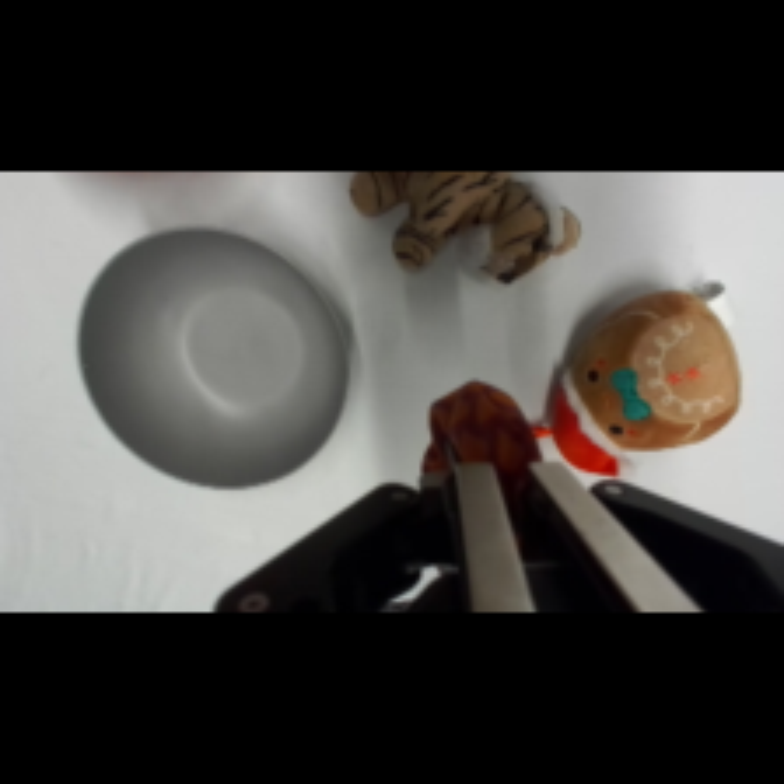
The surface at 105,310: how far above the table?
0.049 m
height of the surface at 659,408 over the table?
0.073 m
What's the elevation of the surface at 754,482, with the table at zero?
0.000 m
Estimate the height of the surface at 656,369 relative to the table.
0.072 m
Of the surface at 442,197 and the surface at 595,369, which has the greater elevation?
the surface at 442,197
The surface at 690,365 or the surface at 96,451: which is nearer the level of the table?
the surface at 96,451
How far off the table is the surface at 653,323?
0.060 m
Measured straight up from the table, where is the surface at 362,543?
0.251 m
